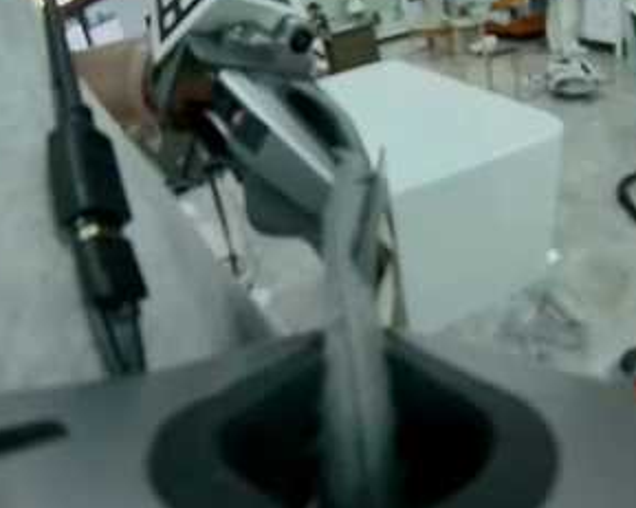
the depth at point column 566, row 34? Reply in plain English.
The depth at point column 566, row 34 is 224 cm.
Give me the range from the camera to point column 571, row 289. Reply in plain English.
The distance between the lens and point column 571, row 289 is 95 cm.
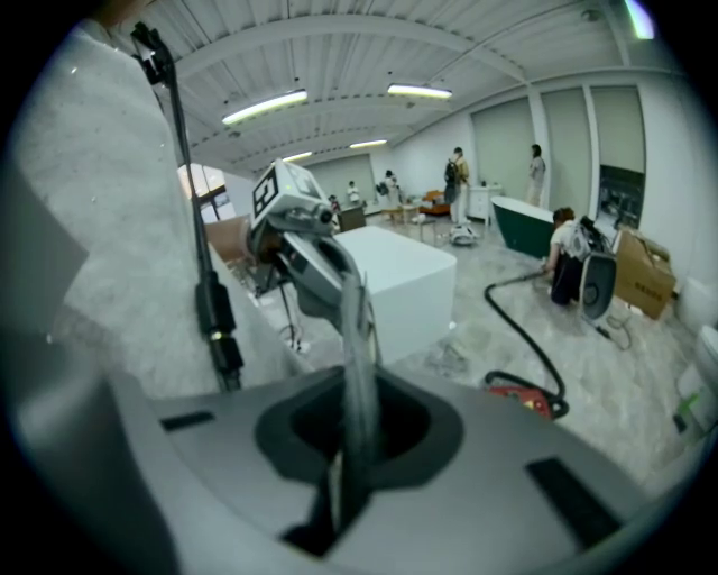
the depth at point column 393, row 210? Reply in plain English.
The depth at point column 393, row 210 is 425 cm.
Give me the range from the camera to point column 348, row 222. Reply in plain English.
The distance between the lens and point column 348, row 222 is 322 cm.
